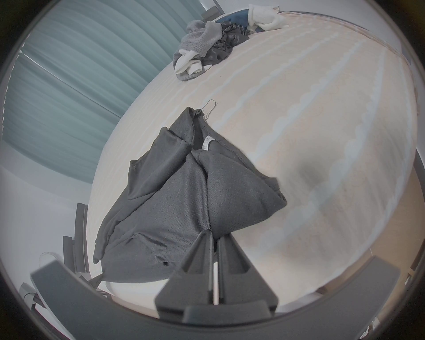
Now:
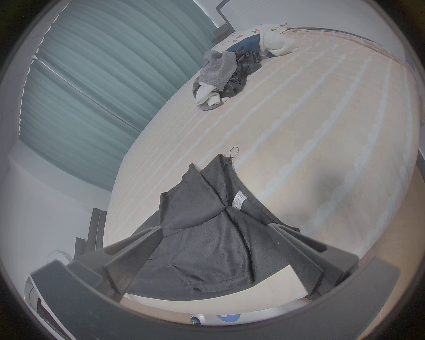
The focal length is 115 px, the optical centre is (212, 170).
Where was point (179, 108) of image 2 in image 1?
[160, 85]
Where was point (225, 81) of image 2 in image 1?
[207, 47]
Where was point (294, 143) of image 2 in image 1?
[288, 96]
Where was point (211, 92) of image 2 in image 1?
[192, 59]
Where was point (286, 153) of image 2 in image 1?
[279, 106]
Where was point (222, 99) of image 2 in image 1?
[204, 67]
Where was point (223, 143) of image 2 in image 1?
[203, 106]
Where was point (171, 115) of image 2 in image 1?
[151, 93]
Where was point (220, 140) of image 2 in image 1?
[199, 104]
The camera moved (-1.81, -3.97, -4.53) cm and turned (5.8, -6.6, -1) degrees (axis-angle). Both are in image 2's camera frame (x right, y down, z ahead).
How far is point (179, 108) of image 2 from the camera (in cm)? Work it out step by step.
Same point in image 1: (160, 85)
Lens distortion: too large to triangulate
Estimated depth ≈ 60.7 cm
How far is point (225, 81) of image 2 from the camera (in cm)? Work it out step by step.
Same point in image 1: (207, 47)
Lens distortion: too large to triangulate
Estimated depth ≈ 28.3 cm
